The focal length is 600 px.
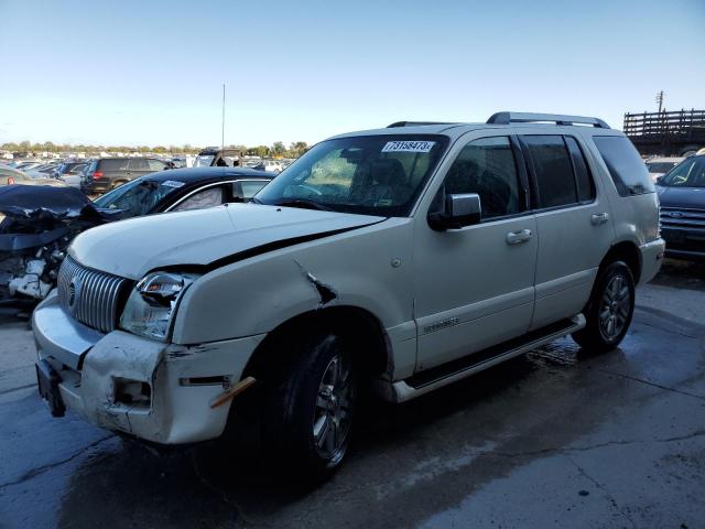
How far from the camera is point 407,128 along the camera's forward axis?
4262mm

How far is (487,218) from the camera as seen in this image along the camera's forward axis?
390 centimetres

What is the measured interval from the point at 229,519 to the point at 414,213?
73.6 inches

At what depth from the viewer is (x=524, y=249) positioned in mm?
4094

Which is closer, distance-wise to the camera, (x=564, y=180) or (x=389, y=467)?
(x=389, y=467)

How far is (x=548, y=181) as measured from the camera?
4.45 meters

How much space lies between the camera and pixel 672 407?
13.8ft

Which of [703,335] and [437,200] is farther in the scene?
[703,335]

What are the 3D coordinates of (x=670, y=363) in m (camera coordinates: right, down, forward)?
(2.70, 0.84, 5.13)

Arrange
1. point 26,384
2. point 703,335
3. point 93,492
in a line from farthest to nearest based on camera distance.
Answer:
point 703,335, point 26,384, point 93,492

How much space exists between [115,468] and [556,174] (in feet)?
11.8

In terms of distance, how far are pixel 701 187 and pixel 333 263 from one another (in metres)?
8.15

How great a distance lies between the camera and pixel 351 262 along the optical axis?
311cm

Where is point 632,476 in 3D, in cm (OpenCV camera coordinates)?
(152, 115, 327)

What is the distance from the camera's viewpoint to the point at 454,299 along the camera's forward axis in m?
3.65

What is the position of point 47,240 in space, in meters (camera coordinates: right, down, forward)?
(-3.33, -0.26, 6.60)

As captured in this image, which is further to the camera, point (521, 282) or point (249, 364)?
point (521, 282)

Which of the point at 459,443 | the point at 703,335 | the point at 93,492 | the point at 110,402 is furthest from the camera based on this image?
the point at 703,335

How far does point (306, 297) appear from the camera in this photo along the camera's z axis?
288cm

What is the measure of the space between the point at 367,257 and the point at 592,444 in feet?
6.00

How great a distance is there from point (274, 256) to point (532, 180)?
7.46ft

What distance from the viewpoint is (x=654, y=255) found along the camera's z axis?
5555mm

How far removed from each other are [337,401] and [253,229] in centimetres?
101
